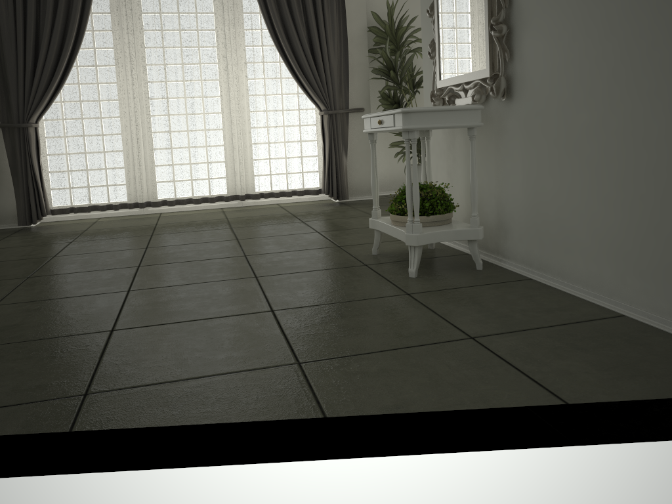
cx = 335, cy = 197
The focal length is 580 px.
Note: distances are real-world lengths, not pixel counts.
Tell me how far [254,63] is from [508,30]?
3.46 m

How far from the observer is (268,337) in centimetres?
203

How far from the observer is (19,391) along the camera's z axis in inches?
66.5

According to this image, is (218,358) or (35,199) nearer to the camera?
(218,358)

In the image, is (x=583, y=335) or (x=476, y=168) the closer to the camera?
(x=583, y=335)

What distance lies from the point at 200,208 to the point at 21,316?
11.9 ft

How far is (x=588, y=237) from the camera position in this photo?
228 cm

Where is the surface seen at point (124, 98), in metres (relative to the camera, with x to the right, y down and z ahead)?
(-2.00, -0.93, 5.47)

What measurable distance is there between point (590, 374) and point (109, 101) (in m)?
4.96

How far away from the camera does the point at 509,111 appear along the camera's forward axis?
277cm

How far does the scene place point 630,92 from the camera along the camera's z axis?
2.01m

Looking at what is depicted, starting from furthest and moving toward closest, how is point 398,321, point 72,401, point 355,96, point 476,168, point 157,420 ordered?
1. point 355,96
2. point 476,168
3. point 398,321
4. point 72,401
5. point 157,420

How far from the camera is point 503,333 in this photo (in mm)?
1957

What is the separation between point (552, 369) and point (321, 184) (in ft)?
14.9

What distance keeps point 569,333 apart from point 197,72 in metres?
4.64

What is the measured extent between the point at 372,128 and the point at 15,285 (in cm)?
206

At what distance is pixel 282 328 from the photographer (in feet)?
6.98

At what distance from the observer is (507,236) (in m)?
2.87

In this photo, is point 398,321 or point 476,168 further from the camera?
point 476,168

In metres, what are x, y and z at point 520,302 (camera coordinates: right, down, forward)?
(0.73, 0.42, 2.28)

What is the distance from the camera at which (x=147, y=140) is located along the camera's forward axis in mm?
5560

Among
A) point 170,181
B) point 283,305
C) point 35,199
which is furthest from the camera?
point 170,181

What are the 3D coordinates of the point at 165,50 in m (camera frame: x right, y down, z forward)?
(-1.62, -1.40, 5.52)
